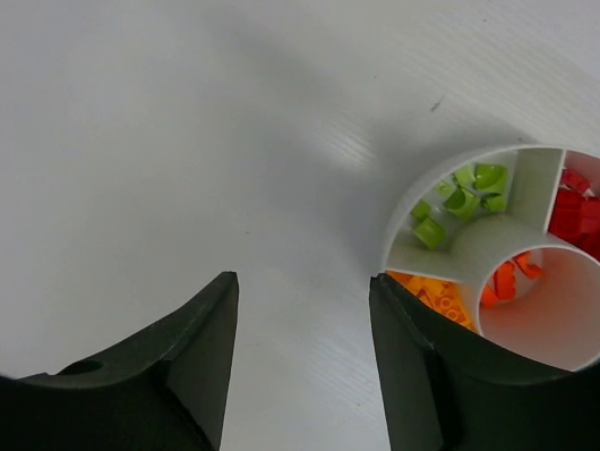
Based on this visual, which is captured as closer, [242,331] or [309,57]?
[309,57]

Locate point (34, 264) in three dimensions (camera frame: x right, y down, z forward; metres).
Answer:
(-0.220, 0.032, 0.373)

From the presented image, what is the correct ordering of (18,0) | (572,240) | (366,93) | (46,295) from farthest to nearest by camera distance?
(46,295)
(18,0)
(366,93)
(572,240)

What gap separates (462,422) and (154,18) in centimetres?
33.7

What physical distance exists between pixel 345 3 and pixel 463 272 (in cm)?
19.2

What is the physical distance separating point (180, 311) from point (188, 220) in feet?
0.798

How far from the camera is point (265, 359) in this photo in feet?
1.155

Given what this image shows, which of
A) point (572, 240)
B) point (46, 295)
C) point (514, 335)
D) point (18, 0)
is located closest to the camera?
point (514, 335)

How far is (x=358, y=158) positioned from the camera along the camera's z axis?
1.021ft

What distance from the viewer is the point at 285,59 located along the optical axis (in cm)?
30.8

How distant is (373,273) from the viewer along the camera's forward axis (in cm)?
32.4

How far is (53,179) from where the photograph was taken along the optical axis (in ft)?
1.168

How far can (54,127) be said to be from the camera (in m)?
0.348

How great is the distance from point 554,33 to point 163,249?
0.313 meters

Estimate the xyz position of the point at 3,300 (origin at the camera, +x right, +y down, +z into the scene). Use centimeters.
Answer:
(-25.3, 6.4, 38.5)

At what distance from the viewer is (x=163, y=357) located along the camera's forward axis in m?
0.080

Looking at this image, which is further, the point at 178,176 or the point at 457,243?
the point at 178,176

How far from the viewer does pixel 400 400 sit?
0.328 ft

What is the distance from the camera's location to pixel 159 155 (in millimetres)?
337

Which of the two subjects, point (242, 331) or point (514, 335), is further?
point (242, 331)

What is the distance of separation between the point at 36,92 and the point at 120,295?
17.1cm

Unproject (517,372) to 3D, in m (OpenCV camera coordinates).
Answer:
(0.033, 0.022, 0.066)

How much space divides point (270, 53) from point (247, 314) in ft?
0.634
